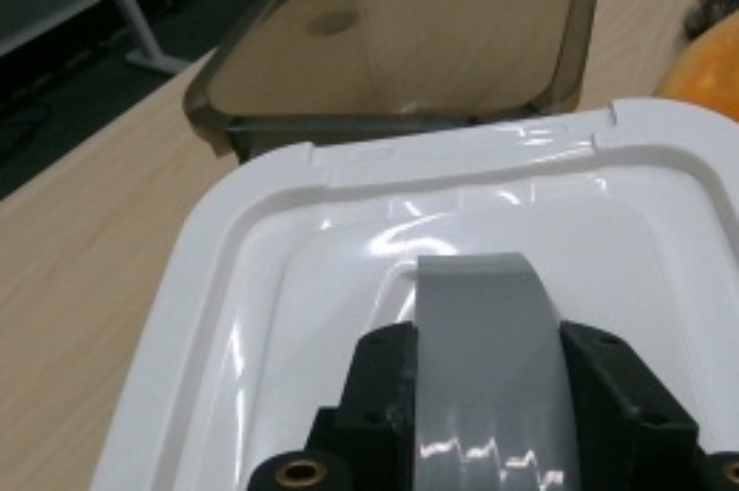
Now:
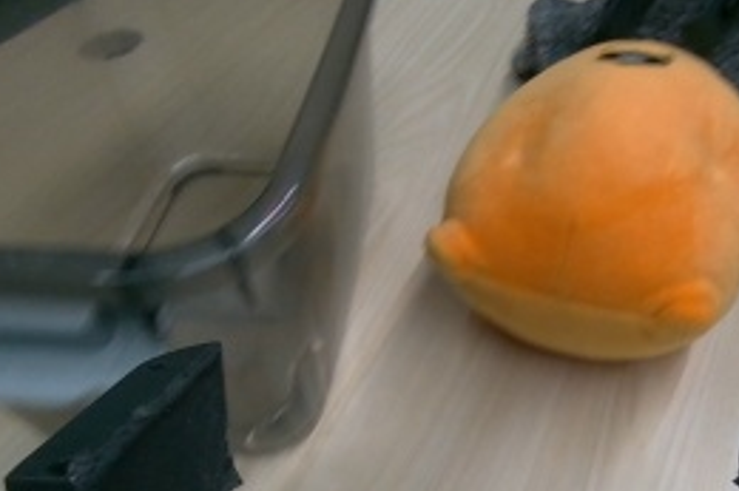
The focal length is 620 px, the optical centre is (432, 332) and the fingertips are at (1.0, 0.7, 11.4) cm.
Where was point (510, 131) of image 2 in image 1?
[703, 61]
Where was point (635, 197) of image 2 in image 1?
out of view
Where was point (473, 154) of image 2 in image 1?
[669, 83]
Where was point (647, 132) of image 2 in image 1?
out of view
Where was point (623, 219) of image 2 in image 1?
out of view
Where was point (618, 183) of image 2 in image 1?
out of view
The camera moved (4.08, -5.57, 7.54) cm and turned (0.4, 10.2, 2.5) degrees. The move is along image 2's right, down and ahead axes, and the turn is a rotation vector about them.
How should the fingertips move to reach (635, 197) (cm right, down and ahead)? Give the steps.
In image 1: out of view, so can't triangulate
Depth by eye ≈ 20.9 cm
Right of the camera = (x - centre x) × depth / focal length = (635 - 432) × 20.9 / 620 = 6.8 cm
Down from the camera = (y - centre y) × depth / focal length = (197 - 332) × 20.9 / 620 = -4.6 cm
Offset = (right, down, depth) - fingertips = (6.8, -4.6, 20.9) - (1.0, 0.7, 11.4) = (5.8, -5.3, 9.5) cm
Between the fingers? no
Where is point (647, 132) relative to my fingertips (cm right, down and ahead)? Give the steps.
In image 1: out of view, so can't triangulate
Depth by eye ≈ 21.4 cm
Right of the camera = (x - centre x) × depth / focal length = (647 - 432) × 21.4 / 620 = 7.4 cm
Down from the camera = (y - centre y) × depth / focal length = (132 - 332) × 21.4 / 620 = -6.9 cm
Offset = (right, down, depth) - fingertips = (7.4, -6.9, 21.4) - (1.0, 0.7, 11.4) = (6.4, -7.6, 10.0) cm
Between the fingers? no
